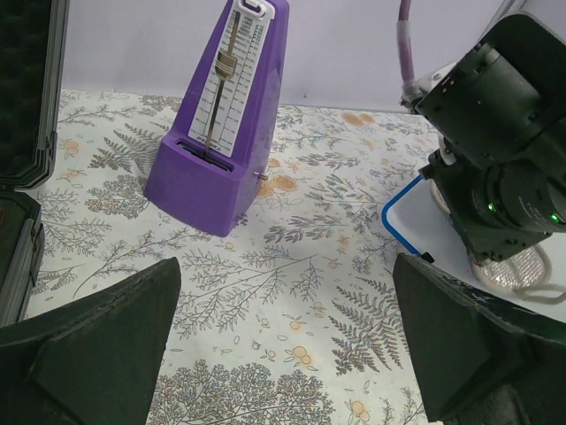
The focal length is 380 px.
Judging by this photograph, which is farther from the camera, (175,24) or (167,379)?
(175,24)

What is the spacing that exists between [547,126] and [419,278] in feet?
0.399

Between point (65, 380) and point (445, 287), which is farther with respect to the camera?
point (445, 287)

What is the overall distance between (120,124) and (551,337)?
1.493 feet

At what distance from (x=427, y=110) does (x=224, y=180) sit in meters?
0.183

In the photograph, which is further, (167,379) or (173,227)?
(173,227)

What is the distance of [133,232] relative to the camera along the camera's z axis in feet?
1.102

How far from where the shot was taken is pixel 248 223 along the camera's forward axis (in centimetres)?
39.1

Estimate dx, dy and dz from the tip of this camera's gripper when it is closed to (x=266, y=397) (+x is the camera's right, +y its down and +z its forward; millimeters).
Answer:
(-13, 113, 122)

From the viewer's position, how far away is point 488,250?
285mm

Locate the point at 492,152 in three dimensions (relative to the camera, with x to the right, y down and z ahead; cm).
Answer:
(11.2, -3.2, 19.9)

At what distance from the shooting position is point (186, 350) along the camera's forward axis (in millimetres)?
277

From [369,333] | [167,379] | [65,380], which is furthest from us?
[369,333]

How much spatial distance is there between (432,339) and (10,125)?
0.308 m

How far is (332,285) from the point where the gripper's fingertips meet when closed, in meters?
0.230

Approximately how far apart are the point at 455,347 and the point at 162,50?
1.651 ft

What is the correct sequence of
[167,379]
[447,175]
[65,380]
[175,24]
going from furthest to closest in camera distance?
1. [175,24]
2. [447,175]
3. [167,379]
4. [65,380]

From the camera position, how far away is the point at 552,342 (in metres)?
0.061

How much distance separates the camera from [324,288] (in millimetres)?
362

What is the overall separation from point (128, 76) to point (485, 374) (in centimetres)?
52.4

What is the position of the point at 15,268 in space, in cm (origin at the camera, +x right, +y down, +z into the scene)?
(-15.7, 3.3, 22.5)

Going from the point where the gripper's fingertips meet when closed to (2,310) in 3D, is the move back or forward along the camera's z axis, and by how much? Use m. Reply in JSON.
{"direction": "forward", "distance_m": 0.056}

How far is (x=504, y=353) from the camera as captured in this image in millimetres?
72

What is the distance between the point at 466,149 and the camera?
20.9cm

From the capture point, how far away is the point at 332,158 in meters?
0.537

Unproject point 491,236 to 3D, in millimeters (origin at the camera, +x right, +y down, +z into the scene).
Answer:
(159, 19, 284)

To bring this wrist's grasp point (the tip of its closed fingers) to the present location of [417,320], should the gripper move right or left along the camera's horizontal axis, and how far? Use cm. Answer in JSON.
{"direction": "right", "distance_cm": 4.2}
